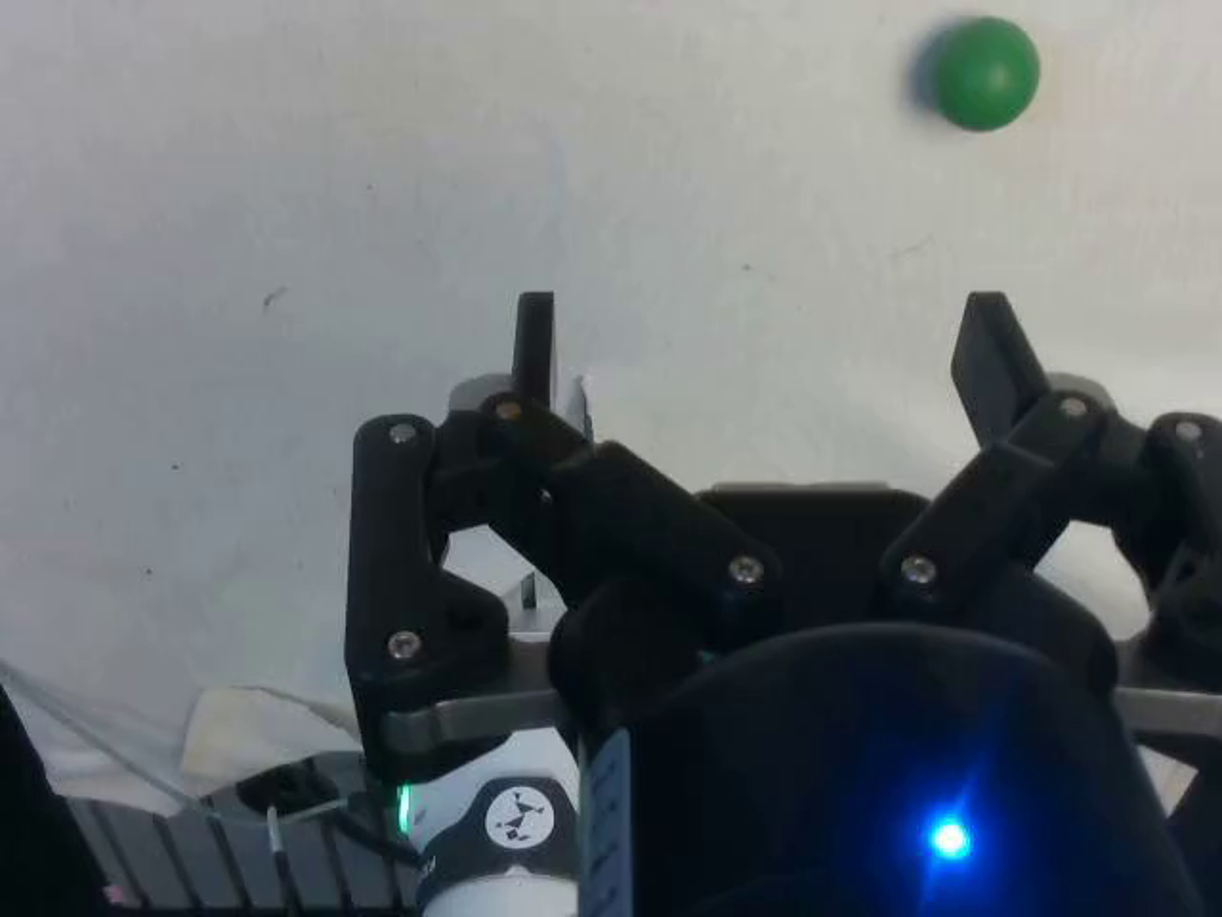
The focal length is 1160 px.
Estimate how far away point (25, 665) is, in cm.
73.7
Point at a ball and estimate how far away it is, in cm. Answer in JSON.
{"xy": [988, 73], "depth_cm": 45.2}
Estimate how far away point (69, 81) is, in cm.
48.9
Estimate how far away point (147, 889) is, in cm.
91.6
